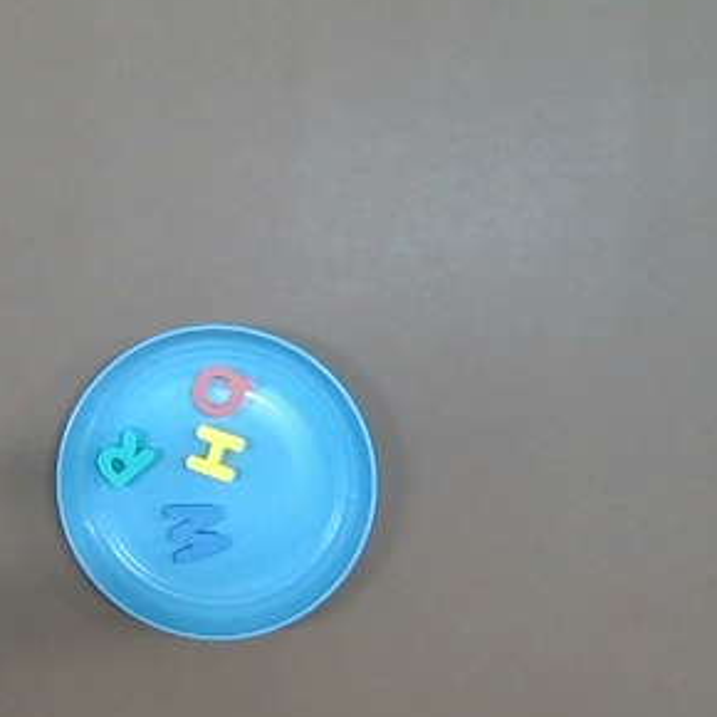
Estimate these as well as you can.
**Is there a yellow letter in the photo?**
Yes, there is a yellow letter H.

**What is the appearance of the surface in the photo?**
The surface is plain, smooth-looking and greyish-brown.

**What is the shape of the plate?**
The plate is round.

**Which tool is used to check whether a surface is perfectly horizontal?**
A spirit level

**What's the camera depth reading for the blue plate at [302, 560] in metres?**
about 0.610m

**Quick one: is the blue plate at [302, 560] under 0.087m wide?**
no

